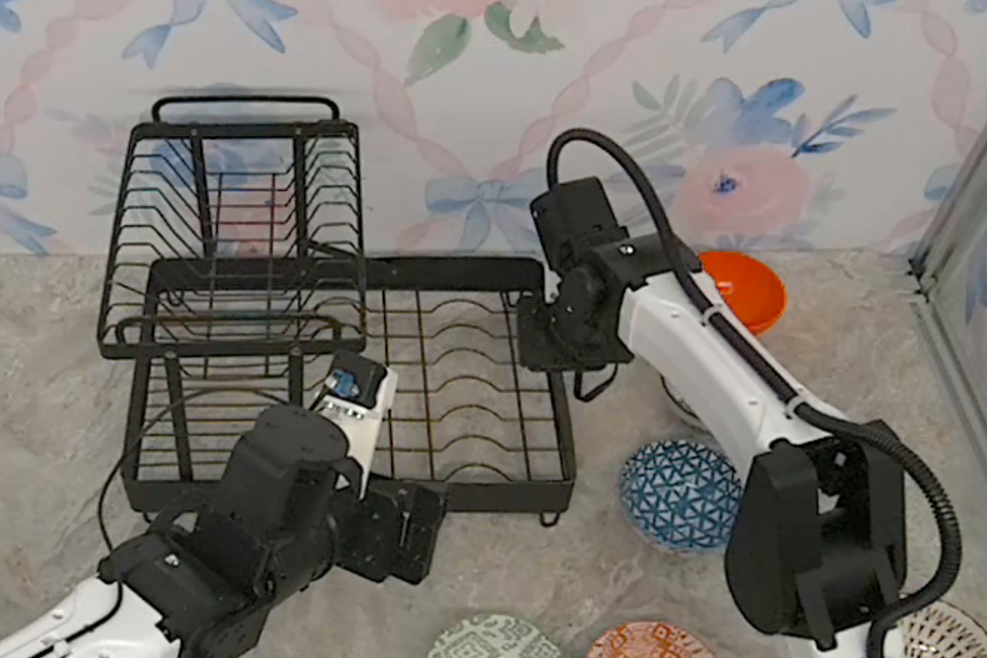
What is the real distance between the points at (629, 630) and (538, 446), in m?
0.213
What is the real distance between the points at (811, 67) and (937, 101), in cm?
14.4
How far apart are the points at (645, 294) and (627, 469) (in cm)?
26.4
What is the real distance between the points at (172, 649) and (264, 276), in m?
0.443
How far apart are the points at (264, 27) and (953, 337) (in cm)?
81.9
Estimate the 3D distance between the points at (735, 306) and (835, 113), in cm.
21.7
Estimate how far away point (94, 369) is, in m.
1.131
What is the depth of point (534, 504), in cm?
100.9
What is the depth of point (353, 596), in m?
0.975
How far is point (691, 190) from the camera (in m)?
1.187
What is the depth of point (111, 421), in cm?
108.9
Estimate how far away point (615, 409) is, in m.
1.106
